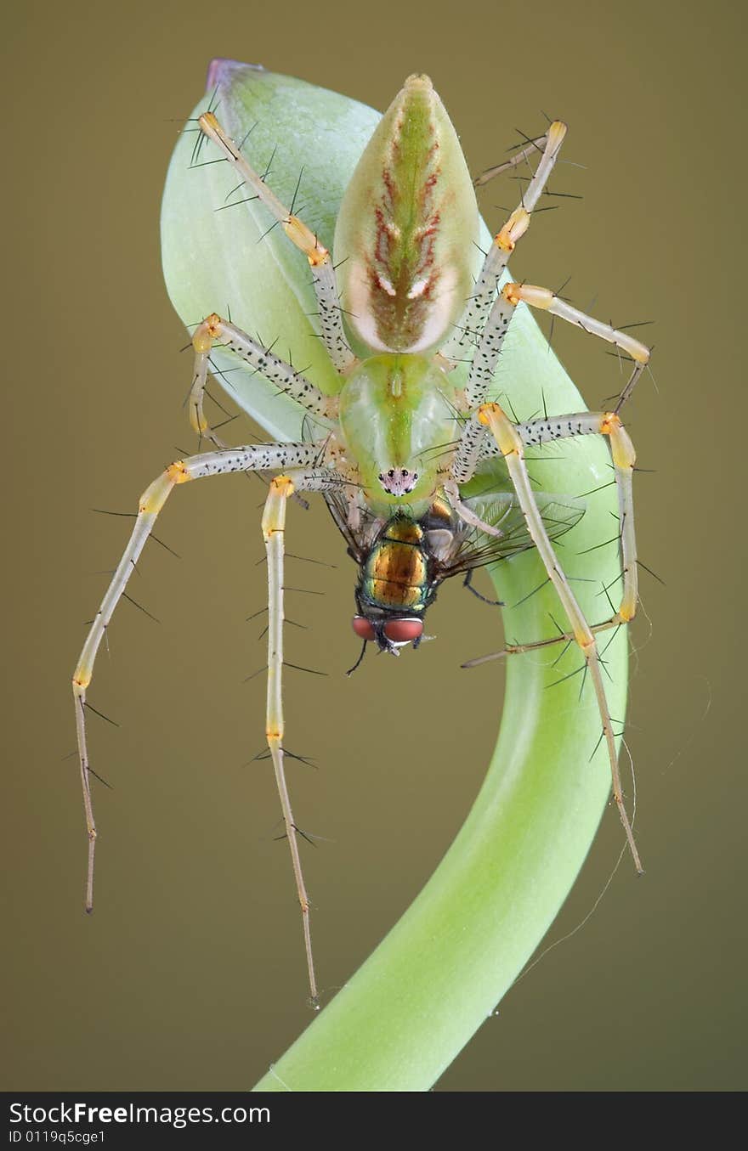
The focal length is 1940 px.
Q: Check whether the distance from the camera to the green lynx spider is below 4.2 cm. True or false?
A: False.
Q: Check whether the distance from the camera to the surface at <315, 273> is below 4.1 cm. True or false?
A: False.
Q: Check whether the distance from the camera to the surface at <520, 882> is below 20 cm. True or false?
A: True.
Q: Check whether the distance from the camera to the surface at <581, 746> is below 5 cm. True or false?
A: False.
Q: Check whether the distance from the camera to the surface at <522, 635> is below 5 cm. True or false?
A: False.
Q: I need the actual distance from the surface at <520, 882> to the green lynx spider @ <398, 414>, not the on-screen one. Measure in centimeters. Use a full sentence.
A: The distance of the surface at <520, 882> from the green lynx spider @ <398, 414> is about 2.4 cm.
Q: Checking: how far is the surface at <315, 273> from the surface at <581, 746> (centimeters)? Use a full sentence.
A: The 3D distance between the surface at <315, 273> and the surface at <581, 746> comes to 2.7 cm.
